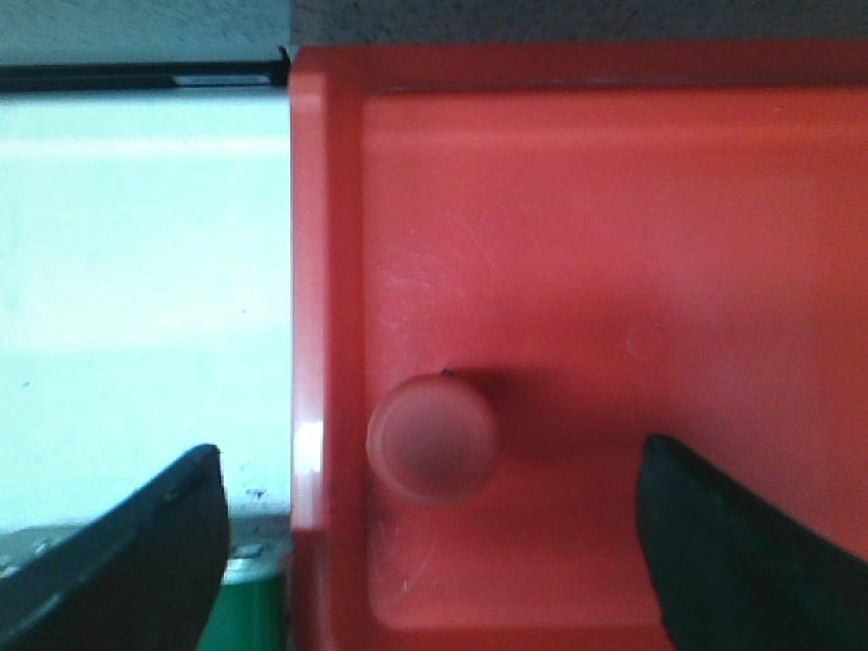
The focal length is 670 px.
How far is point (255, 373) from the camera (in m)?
0.268
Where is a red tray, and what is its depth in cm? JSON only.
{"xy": [610, 204], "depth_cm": 27.4}
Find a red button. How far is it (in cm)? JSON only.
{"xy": [431, 437], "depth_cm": 18.7}
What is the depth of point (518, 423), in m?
0.264
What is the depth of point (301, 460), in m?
0.229
